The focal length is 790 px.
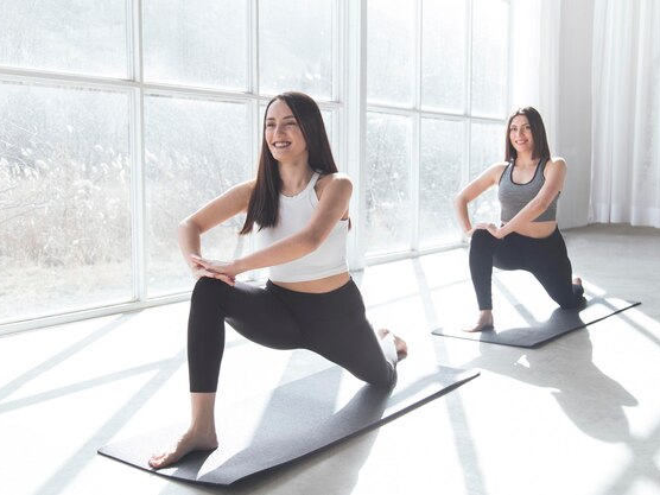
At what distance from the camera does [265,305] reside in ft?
7.13

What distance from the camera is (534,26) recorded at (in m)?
7.57

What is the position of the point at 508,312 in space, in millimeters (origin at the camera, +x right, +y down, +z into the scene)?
(881, 322, 3899)

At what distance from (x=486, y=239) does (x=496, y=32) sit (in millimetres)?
4615

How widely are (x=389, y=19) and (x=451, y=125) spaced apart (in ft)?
4.19

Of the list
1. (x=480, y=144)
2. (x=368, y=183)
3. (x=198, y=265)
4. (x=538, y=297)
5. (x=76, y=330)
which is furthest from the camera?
(x=480, y=144)

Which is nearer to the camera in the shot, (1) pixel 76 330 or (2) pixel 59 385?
(2) pixel 59 385

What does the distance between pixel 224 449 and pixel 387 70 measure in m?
4.36

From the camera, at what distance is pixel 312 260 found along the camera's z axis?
2.28 m

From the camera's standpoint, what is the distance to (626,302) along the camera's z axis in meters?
4.09

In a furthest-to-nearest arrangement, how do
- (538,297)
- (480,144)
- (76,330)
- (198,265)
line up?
(480,144)
(538,297)
(76,330)
(198,265)

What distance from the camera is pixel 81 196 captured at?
381 cm

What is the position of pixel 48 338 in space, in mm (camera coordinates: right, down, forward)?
(-1198, 389, 3388)

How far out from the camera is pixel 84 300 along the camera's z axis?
3.86m

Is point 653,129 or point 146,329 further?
point 653,129

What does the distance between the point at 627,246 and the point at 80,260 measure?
479 cm

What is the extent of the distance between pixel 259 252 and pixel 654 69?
6.81 metres

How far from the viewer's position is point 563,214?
8.10 metres

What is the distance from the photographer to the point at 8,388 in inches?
104

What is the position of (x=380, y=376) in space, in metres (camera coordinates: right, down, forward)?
(0.16, 0.40, 2.47)

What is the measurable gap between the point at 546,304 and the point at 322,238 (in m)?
2.29

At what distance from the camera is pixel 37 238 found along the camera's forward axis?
11.9ft

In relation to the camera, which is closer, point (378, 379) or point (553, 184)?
point (378, 379)
